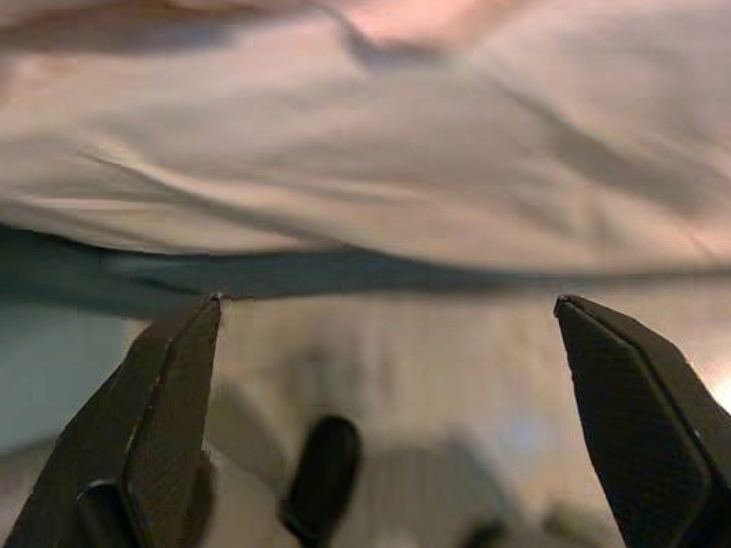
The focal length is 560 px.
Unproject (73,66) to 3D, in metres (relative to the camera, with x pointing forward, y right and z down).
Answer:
(0.235, -0.129, -0.092)

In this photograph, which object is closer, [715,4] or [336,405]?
[715,4]

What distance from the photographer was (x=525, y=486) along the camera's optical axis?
569 mm

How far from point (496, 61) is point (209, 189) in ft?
0.491

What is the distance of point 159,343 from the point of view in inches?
3.38

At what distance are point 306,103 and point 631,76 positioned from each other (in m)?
0.130

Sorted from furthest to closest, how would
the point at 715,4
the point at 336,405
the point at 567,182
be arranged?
the point at 336,405
the point at 567,182
the point at 715,4

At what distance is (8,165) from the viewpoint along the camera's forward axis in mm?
263

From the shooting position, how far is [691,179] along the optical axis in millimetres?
280

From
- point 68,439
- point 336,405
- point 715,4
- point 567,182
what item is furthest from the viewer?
point 336,405

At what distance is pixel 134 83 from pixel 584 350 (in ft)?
0.701

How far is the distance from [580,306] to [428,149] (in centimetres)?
15.6

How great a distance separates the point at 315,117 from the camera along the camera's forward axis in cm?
23.3

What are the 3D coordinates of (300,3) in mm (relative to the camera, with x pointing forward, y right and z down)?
(191, -23, -96)

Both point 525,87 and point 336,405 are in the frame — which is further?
point 336,405

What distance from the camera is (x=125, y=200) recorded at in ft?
0.944

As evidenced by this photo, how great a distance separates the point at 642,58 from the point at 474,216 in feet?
0.379

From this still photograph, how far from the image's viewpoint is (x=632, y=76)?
0.219 metres

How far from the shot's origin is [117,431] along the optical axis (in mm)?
71

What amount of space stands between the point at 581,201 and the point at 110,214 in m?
0.256

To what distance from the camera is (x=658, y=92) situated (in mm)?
228

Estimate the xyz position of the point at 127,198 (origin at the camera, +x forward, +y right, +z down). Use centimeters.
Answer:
(28.6, -12.6, -4.0)
